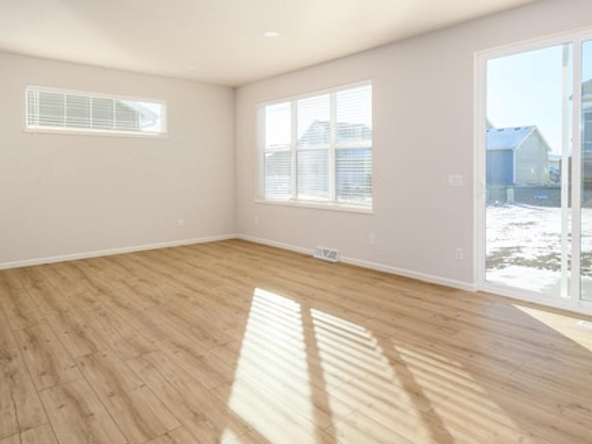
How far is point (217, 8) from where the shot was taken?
3618 millimetres

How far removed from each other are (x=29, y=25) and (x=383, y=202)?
4.08 metres

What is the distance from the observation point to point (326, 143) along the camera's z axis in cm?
554

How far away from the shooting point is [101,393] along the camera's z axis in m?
2.46

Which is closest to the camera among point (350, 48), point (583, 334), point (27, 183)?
point (583, 334)

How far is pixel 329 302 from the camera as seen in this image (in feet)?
12.4

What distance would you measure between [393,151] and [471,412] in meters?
3.08

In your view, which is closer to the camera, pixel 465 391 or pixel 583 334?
pixel 465 391

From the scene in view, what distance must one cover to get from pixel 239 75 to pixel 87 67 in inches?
79.5

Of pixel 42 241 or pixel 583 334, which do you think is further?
pixel 42 241

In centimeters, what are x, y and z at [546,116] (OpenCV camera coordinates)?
(223, -94, 325)

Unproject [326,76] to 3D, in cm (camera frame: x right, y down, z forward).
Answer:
(43, -198, 531)

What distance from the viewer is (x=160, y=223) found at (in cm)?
661

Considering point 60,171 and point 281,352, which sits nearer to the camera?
point 281,352

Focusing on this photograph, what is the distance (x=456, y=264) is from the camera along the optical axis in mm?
3974

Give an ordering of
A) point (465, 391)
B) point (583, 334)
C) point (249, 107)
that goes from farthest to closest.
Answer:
point (249, 107), point (583, 334), point (465, 391)

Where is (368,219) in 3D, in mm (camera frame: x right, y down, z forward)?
(921, -42, 4913)

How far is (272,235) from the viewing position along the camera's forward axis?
6.60 metres

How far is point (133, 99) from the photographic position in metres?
6.18

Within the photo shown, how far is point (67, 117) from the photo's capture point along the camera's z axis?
5761 mm

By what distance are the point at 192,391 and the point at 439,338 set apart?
167 centimetres

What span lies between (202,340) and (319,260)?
2615mm

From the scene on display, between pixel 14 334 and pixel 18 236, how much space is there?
8.62 feet
